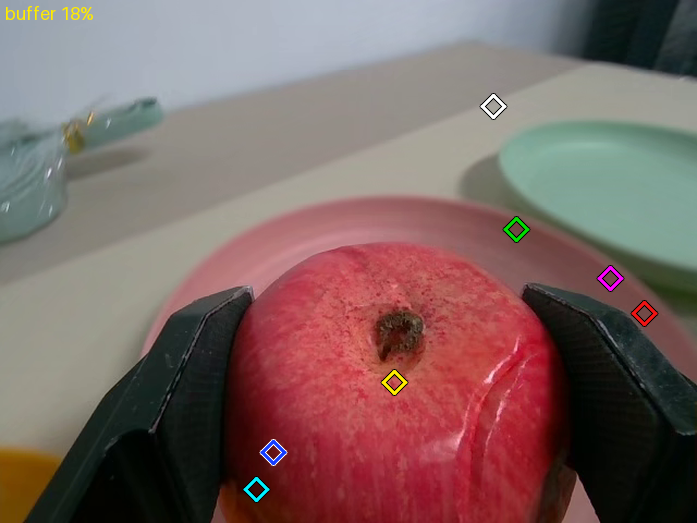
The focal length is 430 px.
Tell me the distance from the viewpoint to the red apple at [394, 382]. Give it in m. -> Roughly 0.070 meters from the viewpoint.
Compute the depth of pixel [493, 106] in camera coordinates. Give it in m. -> It's about 0.458 meters away.
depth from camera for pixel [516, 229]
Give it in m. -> About 0.226 meters from the camera.
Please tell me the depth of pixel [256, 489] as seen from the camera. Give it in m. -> The depth is 0.067 meters.
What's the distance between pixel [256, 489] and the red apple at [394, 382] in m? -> Estimated: 0.028 meters.
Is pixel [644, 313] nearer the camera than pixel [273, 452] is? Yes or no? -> no
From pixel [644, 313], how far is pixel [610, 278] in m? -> approx 0.021 meters
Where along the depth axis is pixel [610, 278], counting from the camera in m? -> I'd estimate 0.191 meters.
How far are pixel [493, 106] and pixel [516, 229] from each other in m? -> approx 0.285 meters
